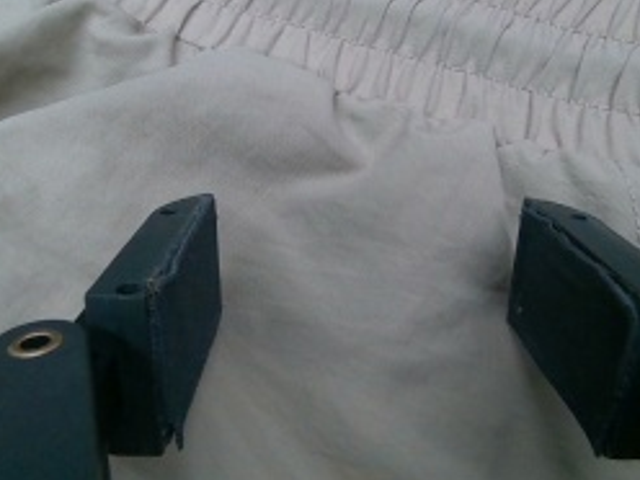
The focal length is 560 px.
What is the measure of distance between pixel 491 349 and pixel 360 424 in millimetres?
26

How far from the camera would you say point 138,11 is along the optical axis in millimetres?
145

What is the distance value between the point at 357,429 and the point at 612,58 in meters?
0.104

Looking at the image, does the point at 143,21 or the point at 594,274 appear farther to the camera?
the point at 143,21

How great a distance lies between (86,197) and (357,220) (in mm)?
52

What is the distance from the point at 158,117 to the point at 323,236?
4.4cm

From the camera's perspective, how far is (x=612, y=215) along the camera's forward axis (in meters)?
0.108

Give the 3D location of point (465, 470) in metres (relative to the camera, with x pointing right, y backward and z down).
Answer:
(0.023, -0.089, 0.036)

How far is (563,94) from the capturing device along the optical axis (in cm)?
12.9

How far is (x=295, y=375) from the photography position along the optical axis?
0.310ft

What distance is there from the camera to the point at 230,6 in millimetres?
145

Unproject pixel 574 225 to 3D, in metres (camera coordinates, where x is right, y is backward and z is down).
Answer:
(0.039, -0.085, -0.002)

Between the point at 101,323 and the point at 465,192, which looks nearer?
the point at 101,323

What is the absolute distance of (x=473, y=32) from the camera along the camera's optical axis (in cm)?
13.7

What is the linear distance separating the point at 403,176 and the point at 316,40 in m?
0.050

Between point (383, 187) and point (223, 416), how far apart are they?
5.2 cm

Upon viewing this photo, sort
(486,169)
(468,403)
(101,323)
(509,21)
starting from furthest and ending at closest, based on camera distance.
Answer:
(509,21) → (486,169) → (468,403) → (101,323)

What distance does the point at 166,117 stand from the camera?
0.118m

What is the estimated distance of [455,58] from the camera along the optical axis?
0.136 metres

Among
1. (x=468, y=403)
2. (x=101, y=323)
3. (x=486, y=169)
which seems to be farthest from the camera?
(x=486, y=169)

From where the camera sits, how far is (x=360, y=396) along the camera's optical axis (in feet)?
0.303

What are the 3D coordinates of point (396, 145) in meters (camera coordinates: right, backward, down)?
(0.016, -0.118, -0.020)

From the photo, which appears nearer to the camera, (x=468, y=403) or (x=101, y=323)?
(x=101, y=323)
